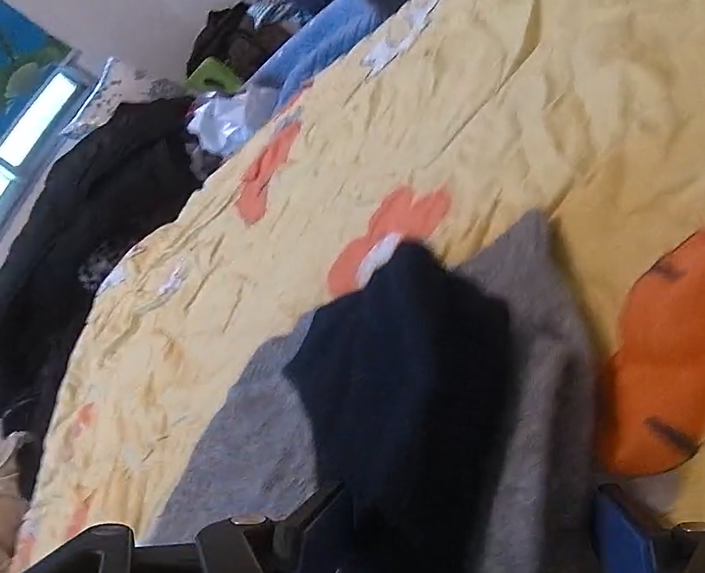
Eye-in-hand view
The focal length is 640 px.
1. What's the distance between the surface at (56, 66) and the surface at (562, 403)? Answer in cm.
293.0 centimetres.
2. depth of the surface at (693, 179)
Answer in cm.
18.3 centimetres.
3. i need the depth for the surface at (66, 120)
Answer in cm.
251.5 centimetres.
